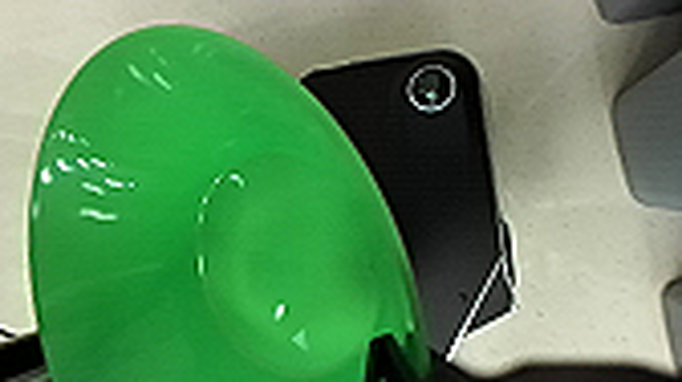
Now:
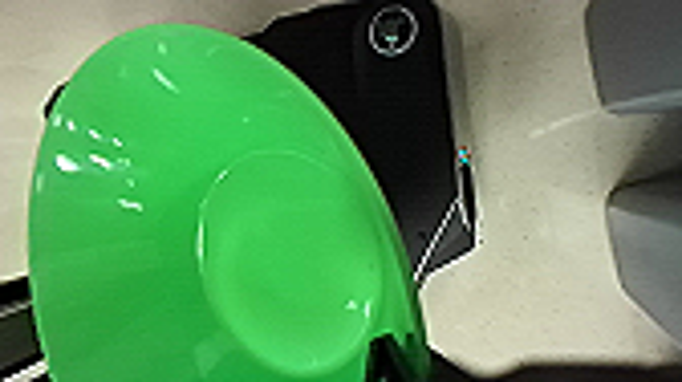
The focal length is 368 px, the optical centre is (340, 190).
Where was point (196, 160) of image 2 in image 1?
[287, 217]
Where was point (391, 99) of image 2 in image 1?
[431, 154]
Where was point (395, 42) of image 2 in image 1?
[436, 100]
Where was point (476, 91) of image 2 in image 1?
[497, 147]
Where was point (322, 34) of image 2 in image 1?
[361, 89]
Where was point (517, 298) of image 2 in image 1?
hidden
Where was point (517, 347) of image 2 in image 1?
out of view
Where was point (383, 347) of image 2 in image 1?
on the gripper
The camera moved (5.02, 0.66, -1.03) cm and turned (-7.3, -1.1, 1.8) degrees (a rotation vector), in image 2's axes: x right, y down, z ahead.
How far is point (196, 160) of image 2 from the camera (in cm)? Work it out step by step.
Same point in image 1: (287, 217)
Lens distortion: small
With the camera's turn undone = (287, 217) rotated by (7.3, 1.1, -1.8) degrees = (294, 172)
Shift in x = 294 - 196 = 98 px
Pixels from centre = 294 - 340 = -46 px
Depth = (focal length * move right - pixels from centre * move ahead) / shift = (368 * 5.02 - (-46) * (-1.03)) / 98 = (1847.36 - 47.38) / 98 = 1799.98 / 98 = 18.4 cm
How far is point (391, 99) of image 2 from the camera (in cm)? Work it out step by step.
Same point in image 1: (431, 154)
Lens distortion: small
With the camera's turn undone = (431, 154) rotated by (7.3, 1.1, -1.8) degrees = (439, 102)
Shift in x = 439 - 391 = 48 px
Pixels from centre = 439 - 340 = 99 px
Depth = (focal length * move right - pixels from centre * move ahead) / shift = (368 * 5.02 - 99 * (-1.03)) / 48 = (1847.36 - (-101.97)) / 48 = 1949.33 / 48 = 40.6 cm
